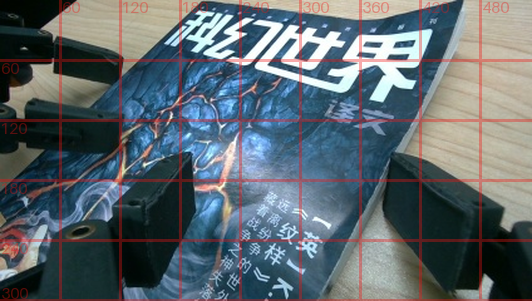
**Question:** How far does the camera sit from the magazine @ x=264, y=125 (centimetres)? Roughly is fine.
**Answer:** 13 cm

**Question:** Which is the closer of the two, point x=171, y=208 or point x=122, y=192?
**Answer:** point x=171, y=208

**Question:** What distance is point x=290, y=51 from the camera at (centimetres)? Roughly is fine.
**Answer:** 15 cm

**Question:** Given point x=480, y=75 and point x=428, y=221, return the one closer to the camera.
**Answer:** point x=428, y=221

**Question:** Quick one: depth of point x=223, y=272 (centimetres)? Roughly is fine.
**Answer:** 10 cm

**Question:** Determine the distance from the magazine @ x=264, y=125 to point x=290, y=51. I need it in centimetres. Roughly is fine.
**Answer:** 5 cm

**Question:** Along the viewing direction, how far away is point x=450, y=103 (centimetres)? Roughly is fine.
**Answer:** 12 cm

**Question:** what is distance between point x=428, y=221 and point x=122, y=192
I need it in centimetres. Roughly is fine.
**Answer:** 13 cm

